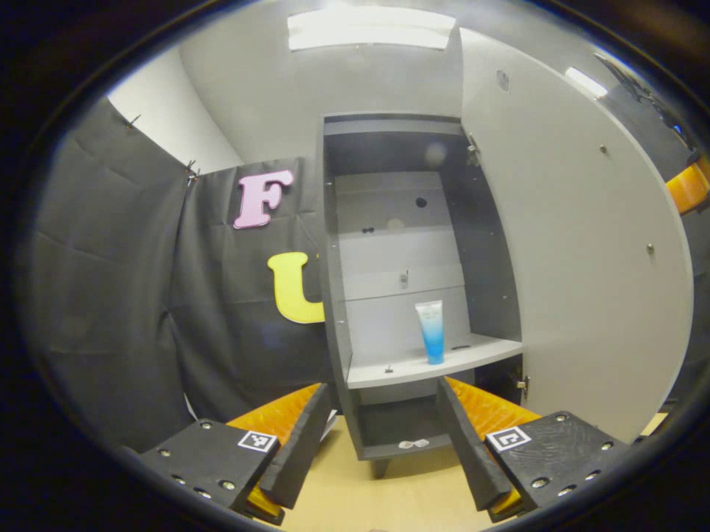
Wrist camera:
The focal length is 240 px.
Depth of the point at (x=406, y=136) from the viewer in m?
0.55 m
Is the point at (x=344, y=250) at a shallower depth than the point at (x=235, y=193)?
yes
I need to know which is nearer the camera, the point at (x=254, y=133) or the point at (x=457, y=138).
the point at (x=457, y=138)
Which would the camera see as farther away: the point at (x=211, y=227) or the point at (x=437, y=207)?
the point at (x=211, y=227)
